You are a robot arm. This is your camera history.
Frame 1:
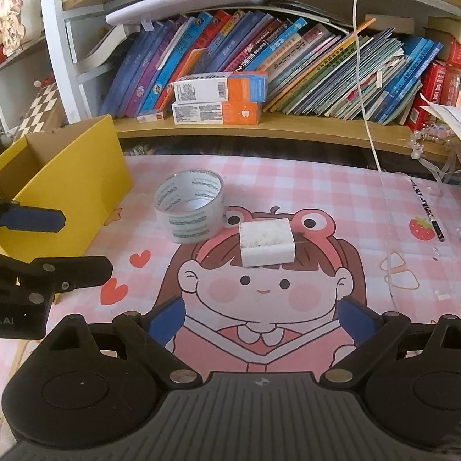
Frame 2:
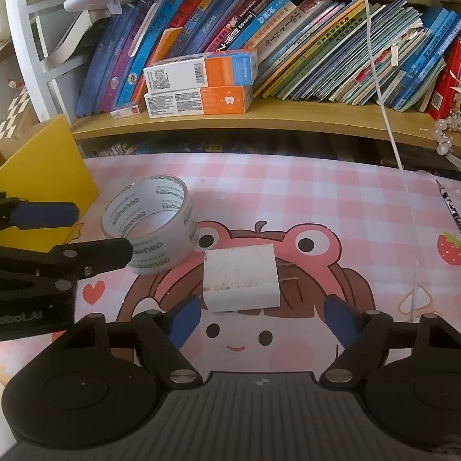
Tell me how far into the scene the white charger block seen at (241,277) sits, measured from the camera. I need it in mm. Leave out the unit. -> 173
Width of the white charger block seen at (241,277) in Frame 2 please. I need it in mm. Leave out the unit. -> 50
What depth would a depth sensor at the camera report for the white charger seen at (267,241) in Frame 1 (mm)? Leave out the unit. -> 245
